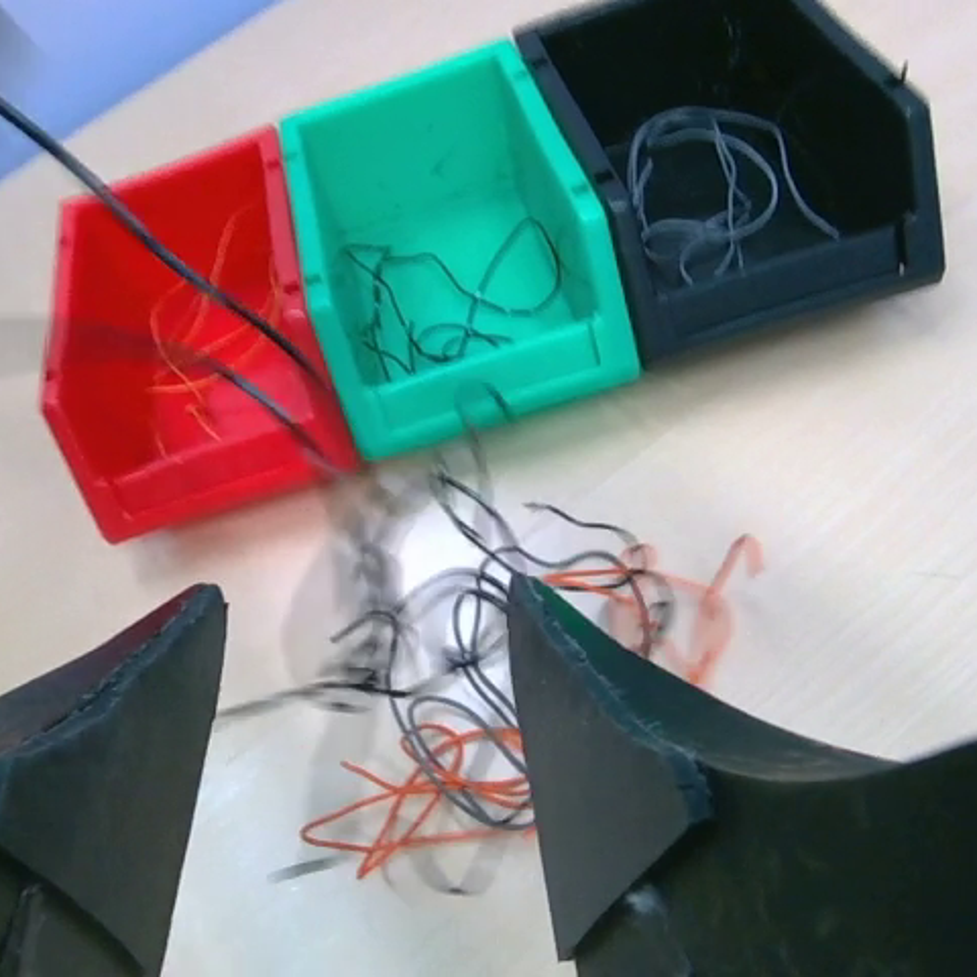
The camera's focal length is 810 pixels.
Distance from the jaw tips to the black bin at 688,51 along the approach axis?
13.2 in forward.
sideways move needed to align with the black bin at 688,51?
From here, 6.0 in right.
